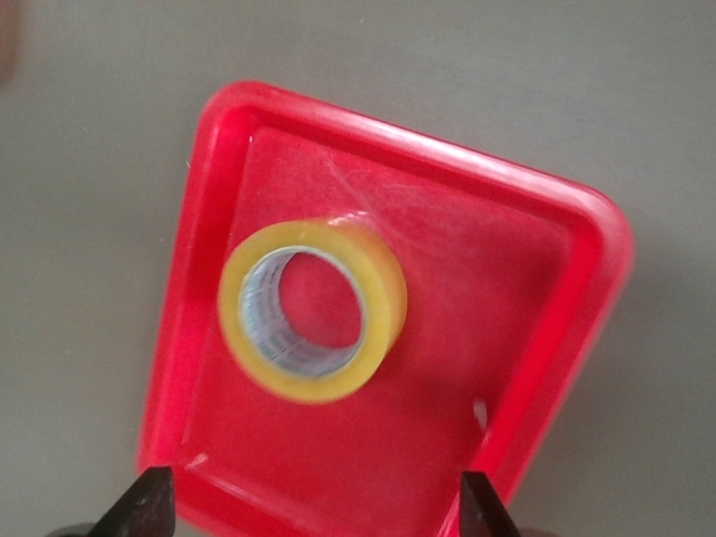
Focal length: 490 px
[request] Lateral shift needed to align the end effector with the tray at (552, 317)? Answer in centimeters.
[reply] 13 centimetres right.
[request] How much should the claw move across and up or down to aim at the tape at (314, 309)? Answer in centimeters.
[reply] 2 centimetres left and 3 centimetres up.
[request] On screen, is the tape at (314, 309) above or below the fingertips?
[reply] Above.
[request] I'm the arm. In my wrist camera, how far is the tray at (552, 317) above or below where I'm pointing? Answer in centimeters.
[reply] 4 centimetres up.
